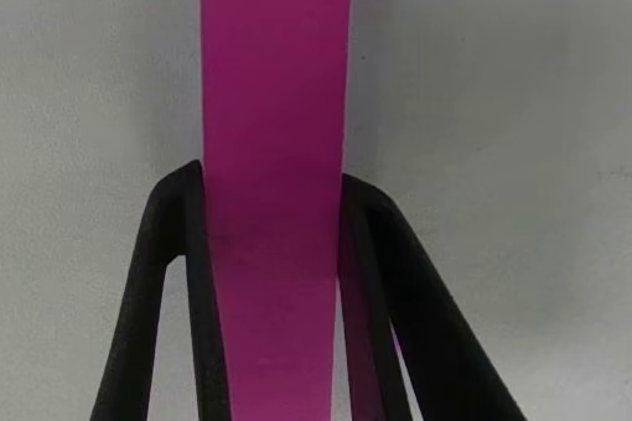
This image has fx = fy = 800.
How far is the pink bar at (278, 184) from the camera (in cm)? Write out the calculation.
Actual span ~ 1.8 cm
Opposite edges: (205, 184), (341, 184)
Span in the image = 341 - 205 = 136 px
Distance = focal length * actual span / span in the image = 800 * 1.8 / 136 = 10.6 cm
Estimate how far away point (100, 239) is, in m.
0.131
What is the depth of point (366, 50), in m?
0.119
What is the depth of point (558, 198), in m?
0.127
